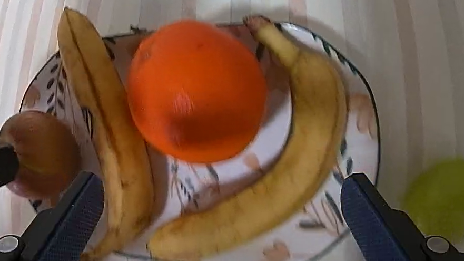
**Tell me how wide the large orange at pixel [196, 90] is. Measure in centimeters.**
7.4cm wide.

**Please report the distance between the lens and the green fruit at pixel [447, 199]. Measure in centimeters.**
It's about 14.3cm away.

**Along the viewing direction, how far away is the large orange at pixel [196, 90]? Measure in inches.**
The large orange at pixel [196, 90] sits about 5.9in away.

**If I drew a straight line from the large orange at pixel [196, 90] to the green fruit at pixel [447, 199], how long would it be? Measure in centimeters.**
Around 15.3cm.

